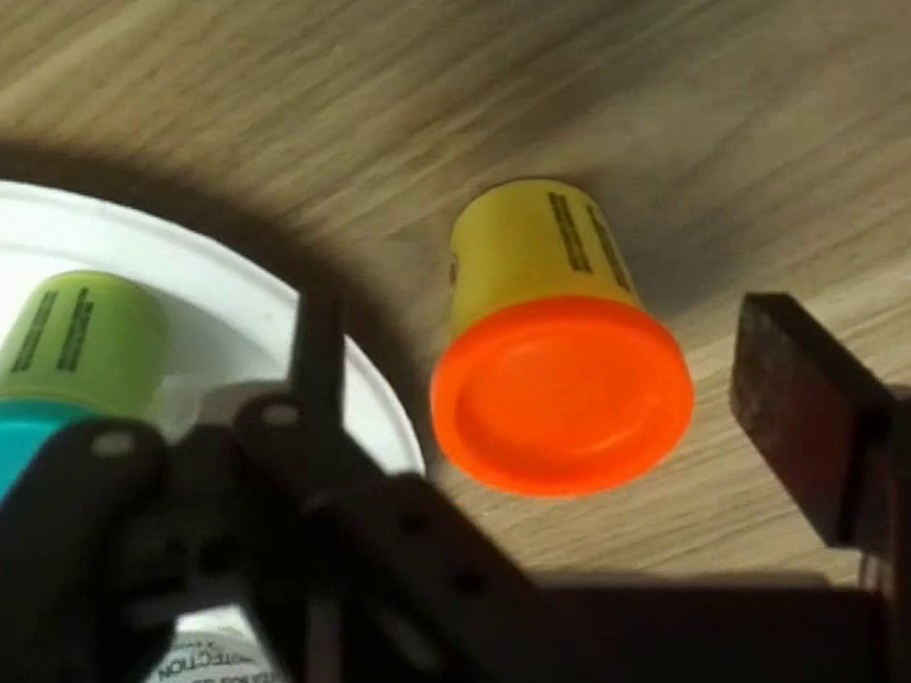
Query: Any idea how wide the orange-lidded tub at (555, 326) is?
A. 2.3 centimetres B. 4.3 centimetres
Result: B
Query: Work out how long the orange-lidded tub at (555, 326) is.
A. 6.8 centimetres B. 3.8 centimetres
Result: A
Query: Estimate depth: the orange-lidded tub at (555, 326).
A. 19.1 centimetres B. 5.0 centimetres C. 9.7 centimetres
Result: A
